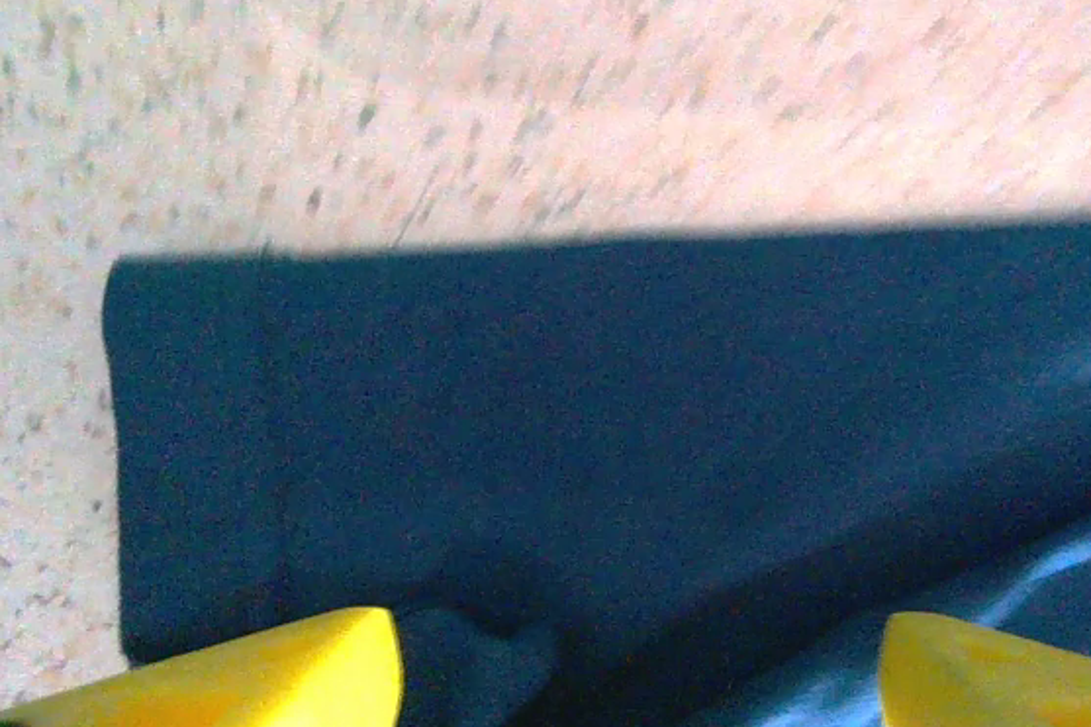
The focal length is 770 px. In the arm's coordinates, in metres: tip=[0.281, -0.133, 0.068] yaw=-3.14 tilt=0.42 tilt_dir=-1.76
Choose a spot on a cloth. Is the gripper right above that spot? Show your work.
Cloth: pixel (623, 471)
Where the gripper would land: (615, 538)
Offset right in the picture ~ 0.002 m
Offset up in the picture ~ 0.013 m
Picture right, in the arm's axes = (cos(yaw), sin(yaw)) = (cos(-3.14), sin(-3.14)) = (-1.000, -0.002)
Picture up, in the arm's axes = (-sin(yaw), cos(yaw)) = (0.002, -1.000)
Move = offset right * picture right + offset up * picture up = 0.002 * (-1.000, -0.002) + 0.013 * (0.002, -1.000) = (-0.002, -0.013) m
Target = tip + move = (0.281, -0.133) + (-0.002, -0.013) = (0.279, -0.146) m
Length of the move = sqrt((-0.002)**2 + (-0.013)**2) = 0.013 m
Lined up (within 0.02 m)? 0.013 < 0.02, so yes
